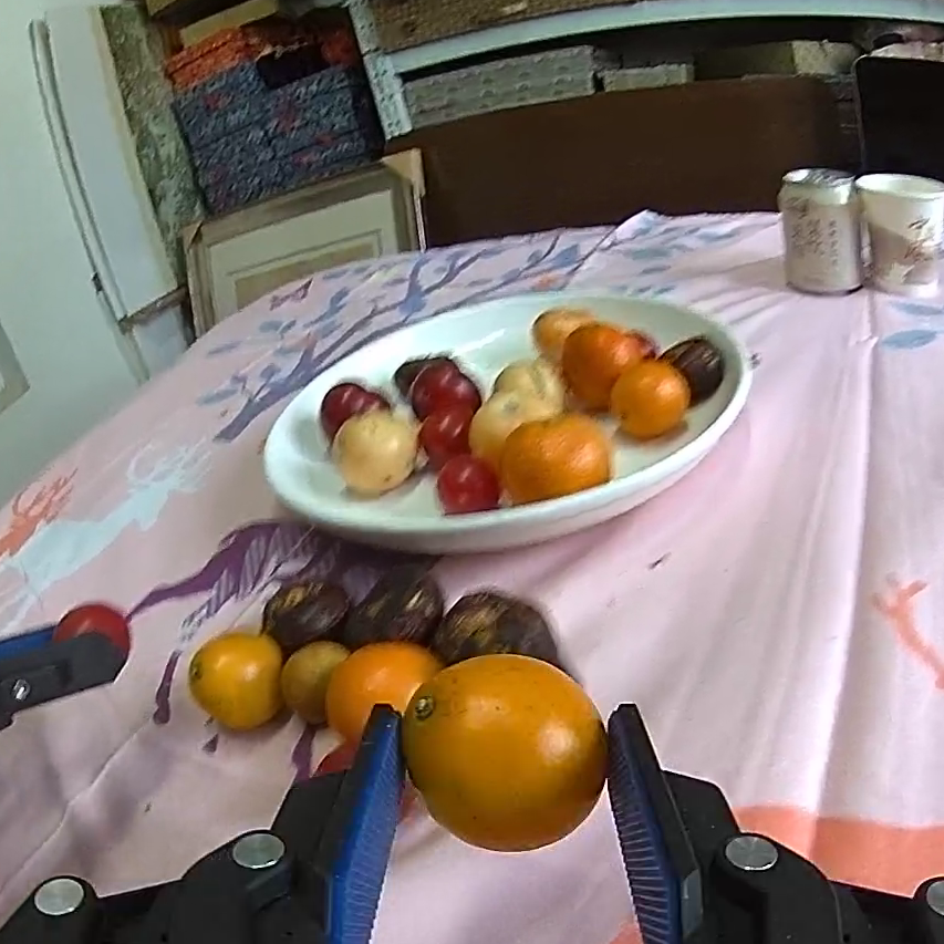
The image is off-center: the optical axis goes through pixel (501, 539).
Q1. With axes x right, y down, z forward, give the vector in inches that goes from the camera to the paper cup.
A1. (10.9, -9.5, 14.9)

